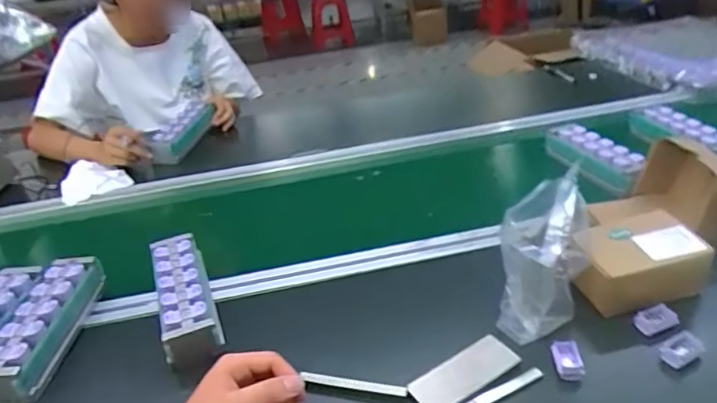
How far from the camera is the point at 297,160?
0.948m

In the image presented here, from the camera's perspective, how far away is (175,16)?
115.7 cm

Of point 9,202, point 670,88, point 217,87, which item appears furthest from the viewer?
point 217,87

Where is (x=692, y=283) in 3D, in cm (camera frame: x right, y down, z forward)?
(35.6, 8.8, 56.8)

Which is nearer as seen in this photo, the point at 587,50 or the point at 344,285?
the point at 344,285

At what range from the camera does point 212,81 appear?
1.337 meters

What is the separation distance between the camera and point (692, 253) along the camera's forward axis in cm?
55.0

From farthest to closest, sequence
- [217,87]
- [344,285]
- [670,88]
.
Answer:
[217,87] → [670,88] → [344,285]

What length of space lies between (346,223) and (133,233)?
0.399 metres

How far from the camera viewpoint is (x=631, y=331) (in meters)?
0.544

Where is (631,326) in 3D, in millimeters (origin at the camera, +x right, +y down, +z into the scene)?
(281, 129, 548)

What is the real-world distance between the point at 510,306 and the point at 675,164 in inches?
13.01

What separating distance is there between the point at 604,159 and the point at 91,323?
74.5 cm

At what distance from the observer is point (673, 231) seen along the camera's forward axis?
0.577 metres

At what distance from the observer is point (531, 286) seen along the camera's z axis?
0.530 metres

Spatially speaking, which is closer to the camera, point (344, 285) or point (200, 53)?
point (344, 285)

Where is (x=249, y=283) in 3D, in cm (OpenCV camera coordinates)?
(-13.6, 10.3, 66.9)

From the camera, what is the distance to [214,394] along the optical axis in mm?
434

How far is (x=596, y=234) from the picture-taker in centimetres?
58.6

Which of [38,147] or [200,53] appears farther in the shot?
[200,53]

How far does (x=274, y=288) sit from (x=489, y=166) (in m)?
0.559

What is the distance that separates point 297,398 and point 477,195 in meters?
0.724

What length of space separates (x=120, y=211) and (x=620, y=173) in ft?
2.692
